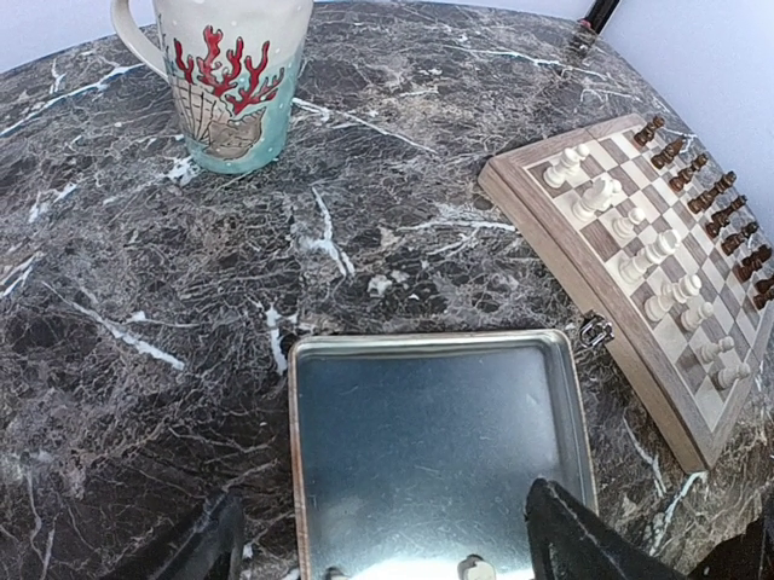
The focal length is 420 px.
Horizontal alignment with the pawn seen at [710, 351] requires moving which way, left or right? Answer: Right, judging by the image.
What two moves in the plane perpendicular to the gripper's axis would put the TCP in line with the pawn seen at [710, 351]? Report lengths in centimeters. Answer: The sideways and vertical offset from the gripper's axis to the pawn seen at [710, 351] is 25.5 cm to the right and 5.6 cm down.
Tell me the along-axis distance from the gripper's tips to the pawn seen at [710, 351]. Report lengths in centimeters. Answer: Around 14.6 cm to go.
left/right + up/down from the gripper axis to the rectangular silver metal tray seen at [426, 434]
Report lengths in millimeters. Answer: Go 24 mm to the right and 71 mm down.
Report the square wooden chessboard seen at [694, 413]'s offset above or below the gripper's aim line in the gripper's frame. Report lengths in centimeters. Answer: The gripper's vertical error to the square wooden chessboard seen at [694, 413], expressed in its own frame, is 8.6 cm down.
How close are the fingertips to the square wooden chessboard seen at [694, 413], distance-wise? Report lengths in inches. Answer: 10.5 in in a straight line.
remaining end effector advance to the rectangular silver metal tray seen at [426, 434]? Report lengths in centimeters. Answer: 10.2 cm forward.
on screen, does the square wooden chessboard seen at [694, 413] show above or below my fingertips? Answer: The square wooden chessboard seen at [694, 413] appears above the fingertips in the picture.
